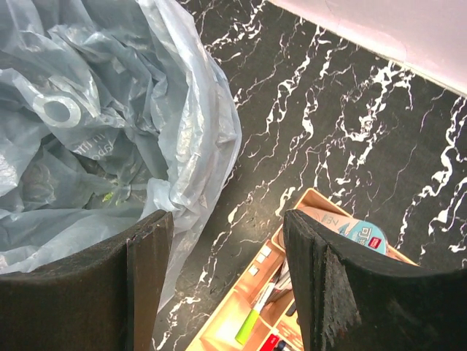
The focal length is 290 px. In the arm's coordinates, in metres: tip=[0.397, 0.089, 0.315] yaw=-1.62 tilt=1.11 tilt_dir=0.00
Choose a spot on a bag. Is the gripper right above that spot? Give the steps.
Bag: at (120, 131)
Going straight down, the gripper lands at: (239, 234)
Error right in the image ~ -0.138 m
Error up in the image ~ 0.116 m
Image right, in the arm's axes = (cos(yaw), sin(yaw)) = (cos(-1.62), sin(-1.62)) = (-0.049, -0.999)
Image up, in the arm's axes = (-sin(yaw), cos(yaw)) = (0.999, -0.049)
Move = error right * image right + error up * image up = -0.138 * (-0.049, -0.999) + 0.116 * (0.999, -0.049) = (0.123, 0.132) m
Goal = tip + move = (0.397, 0.089) + (0.123, 0.132) = (0.520, 0.221) m
Length of the move = sqrt(0.123**2 + 0.132**2) = 0.180 m
Lined up (within 0.02 m)? 0.180 >= 0.02, so no
